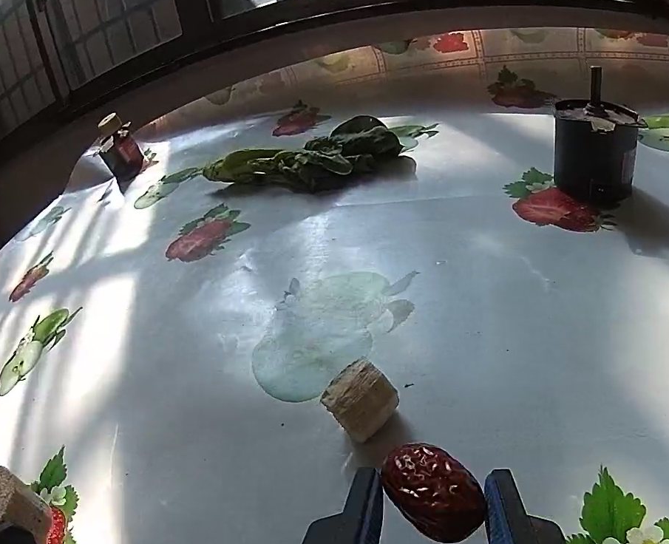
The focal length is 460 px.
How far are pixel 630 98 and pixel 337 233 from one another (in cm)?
39.6

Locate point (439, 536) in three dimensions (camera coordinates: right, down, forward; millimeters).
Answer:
(25, 68, 100)

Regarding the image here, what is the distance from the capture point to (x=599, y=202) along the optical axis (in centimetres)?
26.1

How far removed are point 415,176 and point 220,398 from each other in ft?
0.736

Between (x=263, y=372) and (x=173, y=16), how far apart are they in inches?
61.80

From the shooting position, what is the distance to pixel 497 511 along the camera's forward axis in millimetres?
87

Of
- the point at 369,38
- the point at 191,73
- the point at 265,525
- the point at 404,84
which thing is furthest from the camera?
the point at 191,73

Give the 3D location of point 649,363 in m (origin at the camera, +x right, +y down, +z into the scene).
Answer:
(0.132, 0.034, 0.155)

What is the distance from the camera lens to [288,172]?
0.380 metres

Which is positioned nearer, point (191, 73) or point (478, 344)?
point (478, 344)

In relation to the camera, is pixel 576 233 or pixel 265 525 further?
pixel 576 233

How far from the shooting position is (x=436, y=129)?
42.7 centimetres

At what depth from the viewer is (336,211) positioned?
1.075ft

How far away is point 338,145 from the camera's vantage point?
372 millimetres

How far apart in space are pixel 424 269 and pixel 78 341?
0.246m

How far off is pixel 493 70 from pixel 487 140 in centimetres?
17.7

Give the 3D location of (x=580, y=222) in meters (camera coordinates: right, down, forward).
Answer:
(0.148, -0.036, 0.249)

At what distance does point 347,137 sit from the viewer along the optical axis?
1.240 ft

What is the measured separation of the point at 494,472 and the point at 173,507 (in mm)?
135

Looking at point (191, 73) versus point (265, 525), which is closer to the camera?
point (265, 525)

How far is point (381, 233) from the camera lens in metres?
0.287

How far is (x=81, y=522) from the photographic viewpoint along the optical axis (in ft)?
0.551

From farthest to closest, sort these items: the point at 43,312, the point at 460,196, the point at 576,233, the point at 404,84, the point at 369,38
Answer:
the point at 369,38 > the point at 404,84 > the point at 43,312 > the point at 460,196 > the point at 576,233
